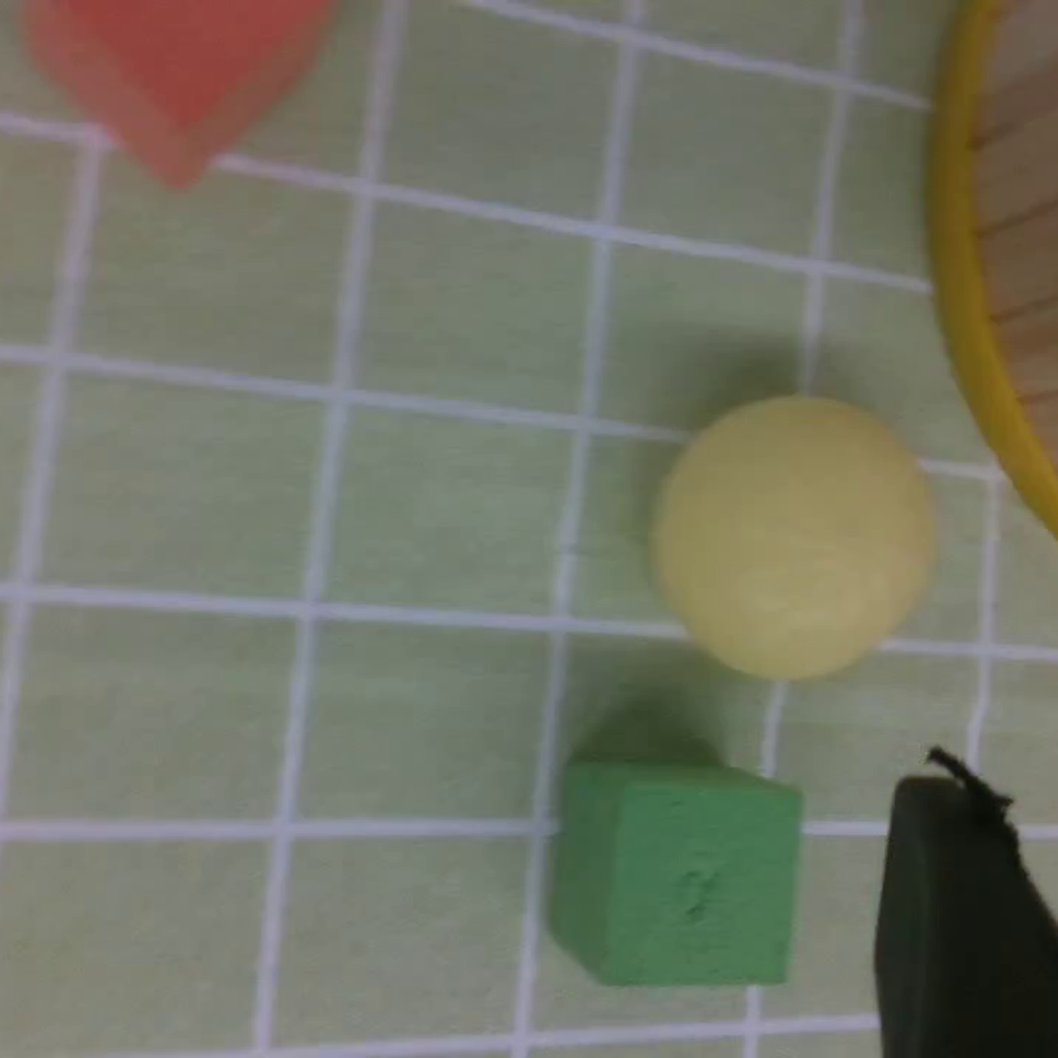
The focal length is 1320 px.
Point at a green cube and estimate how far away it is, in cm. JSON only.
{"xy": [678, 839], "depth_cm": 23.2}
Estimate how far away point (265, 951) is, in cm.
24.2
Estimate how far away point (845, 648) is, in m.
0.25
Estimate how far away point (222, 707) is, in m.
0.24
